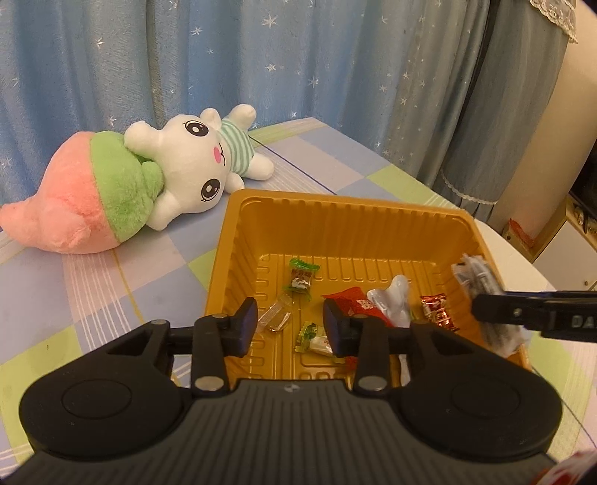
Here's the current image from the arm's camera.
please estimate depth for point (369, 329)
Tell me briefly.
Point (369, 329) sits 3.5 inches from the camera.
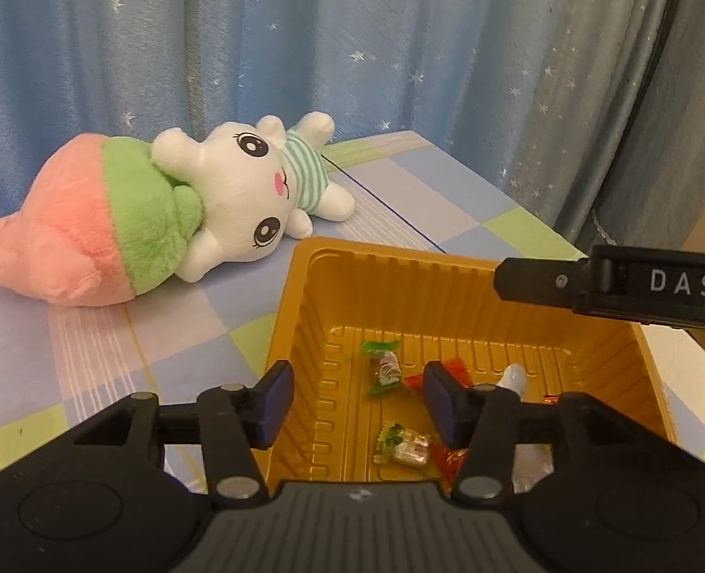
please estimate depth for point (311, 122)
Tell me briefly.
Point (311, 122) sits 15.1 inches from the camera.
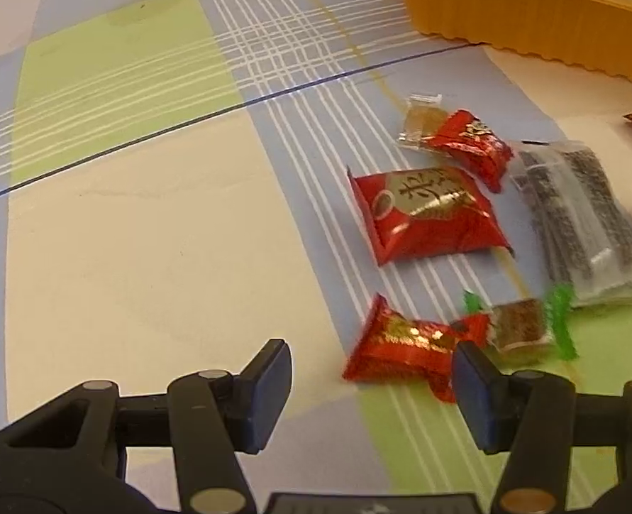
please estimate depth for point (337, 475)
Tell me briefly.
Point (337, 475) sits 6.8 inches from the camera.
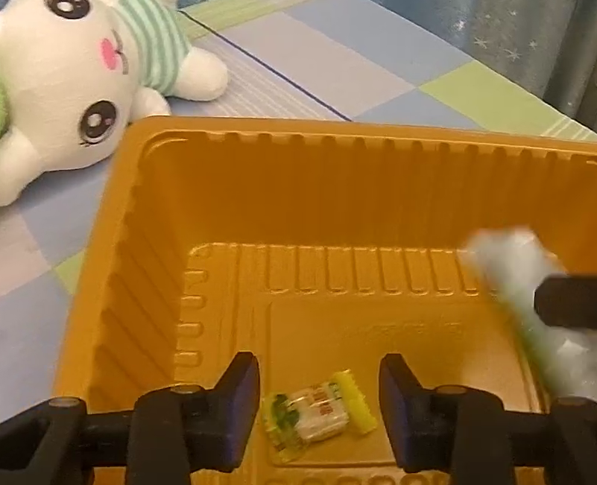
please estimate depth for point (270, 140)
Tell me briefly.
Point (270, 140) sits 10.6 inches from the camera.
